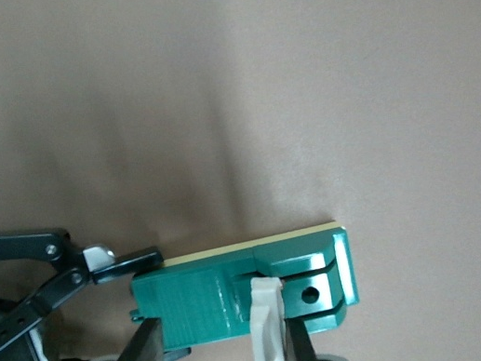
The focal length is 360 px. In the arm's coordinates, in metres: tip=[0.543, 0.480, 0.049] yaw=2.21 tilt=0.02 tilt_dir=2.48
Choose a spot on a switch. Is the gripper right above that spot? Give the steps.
Switch: at (196, 300)
Where the gripper would land: (222, 318)
Gap right in the picture ≈ -0.013 m
Gap up in the picture ≈ 0.010 m
Picture right, in the arm's axes = (cos(yaw), sin(yaw)) = (cos(2.21), sin(2.21)) = (-0.597, 0.803)
Picture up, in the arm's axes = (-sin(yaw), cos(yaw)) = (-0.803, -0.597)
Move = gap right × picture right + gap up × picture up = -0.013 × (-0.597, 0.803) + 0.010 × (-0.803, -0.597) = (0.000, -0.016) m
Target = tip + move = (0.543, 0.480) + (0.000, -0.016) = (0.543, 0.464) m
Distance to move = √(0.000² + (-0.016)²) = 0.016 m
Lined up (within 0.02 m)? 0.016 < 0.02, so yes
